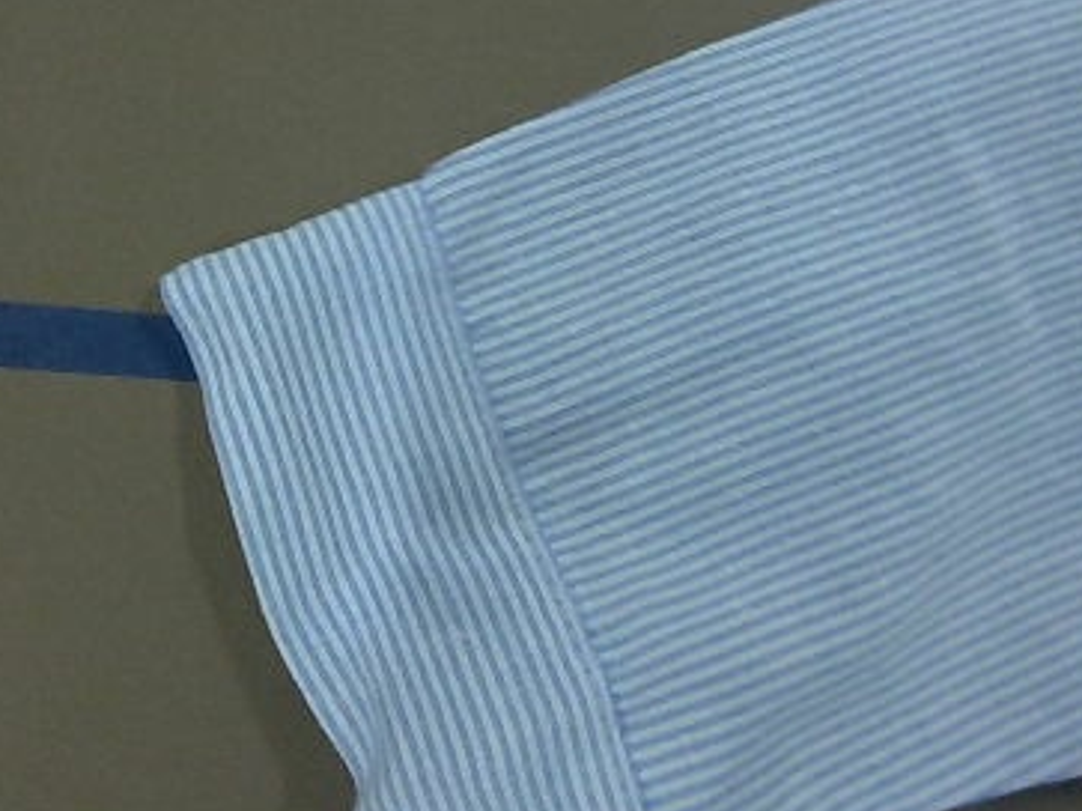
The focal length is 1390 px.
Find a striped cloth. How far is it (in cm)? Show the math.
Location: (821, 439)
Edges: (752, 34), (990, 794)
Size in pixels = √((990 − 752)² + (794 − 34)²) = 796 px
Real size ≈ 11.4 cm
Distance from the camera = focal length × real size ÷ size in pixels = 1390 × 11.4 ÷ 796 = 19.9 cm
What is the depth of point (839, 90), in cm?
20.8
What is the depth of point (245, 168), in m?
0.19
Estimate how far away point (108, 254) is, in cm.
18.7
